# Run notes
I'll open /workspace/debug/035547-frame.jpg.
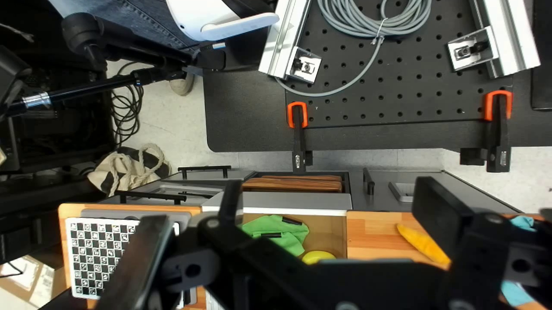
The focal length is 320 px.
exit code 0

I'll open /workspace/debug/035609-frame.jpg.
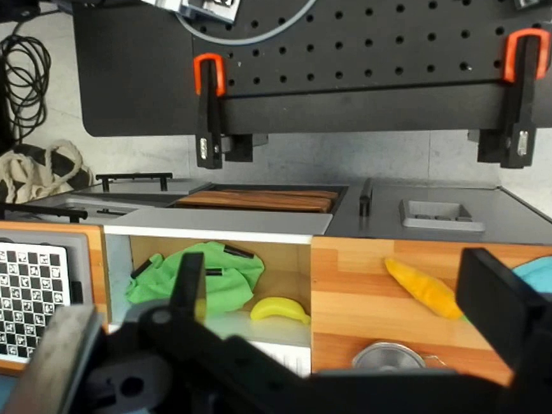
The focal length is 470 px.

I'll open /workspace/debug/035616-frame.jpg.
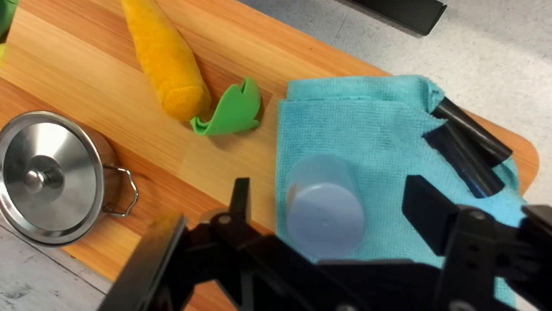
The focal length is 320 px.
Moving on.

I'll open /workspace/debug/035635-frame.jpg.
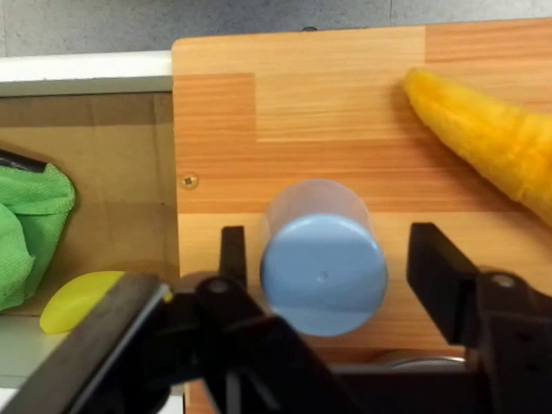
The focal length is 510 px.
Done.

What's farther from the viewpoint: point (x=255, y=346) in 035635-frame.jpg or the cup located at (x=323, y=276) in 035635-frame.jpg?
The cup located at (x=323, y=276) in 035635-frame.jpg
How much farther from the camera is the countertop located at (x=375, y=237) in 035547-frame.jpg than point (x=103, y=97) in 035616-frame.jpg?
39.7cm
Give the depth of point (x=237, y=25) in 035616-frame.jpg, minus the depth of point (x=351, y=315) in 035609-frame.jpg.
-41.3cm
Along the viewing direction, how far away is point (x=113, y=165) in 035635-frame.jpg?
32.5cm
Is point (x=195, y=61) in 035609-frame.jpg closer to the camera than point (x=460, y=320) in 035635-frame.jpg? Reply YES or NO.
NO
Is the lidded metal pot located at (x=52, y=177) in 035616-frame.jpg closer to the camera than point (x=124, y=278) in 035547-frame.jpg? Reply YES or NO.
NO
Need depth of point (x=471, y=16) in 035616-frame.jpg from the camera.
70.9cm
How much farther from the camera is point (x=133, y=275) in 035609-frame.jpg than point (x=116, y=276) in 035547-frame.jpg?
73.0cm
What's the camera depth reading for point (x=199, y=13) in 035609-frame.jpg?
44.2cm
